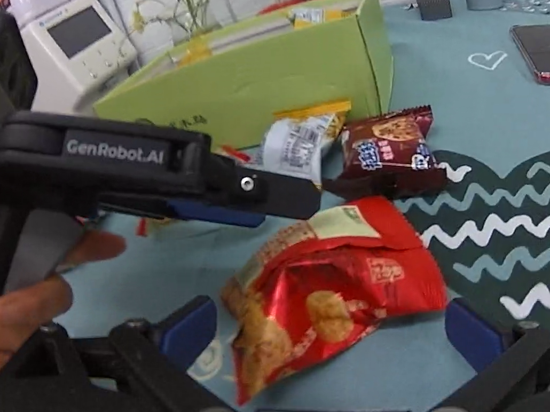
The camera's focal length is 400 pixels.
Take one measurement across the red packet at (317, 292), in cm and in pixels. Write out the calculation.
True span ≈ 6.2 cm
Opposite edges: (287, 228), (345, 350)
Span in the image = sqrt((345 - 287)^2 + (350 - 228)^2) = 135 px
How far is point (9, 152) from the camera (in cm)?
10.2
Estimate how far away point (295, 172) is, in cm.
26.8
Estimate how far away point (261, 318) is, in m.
0.152
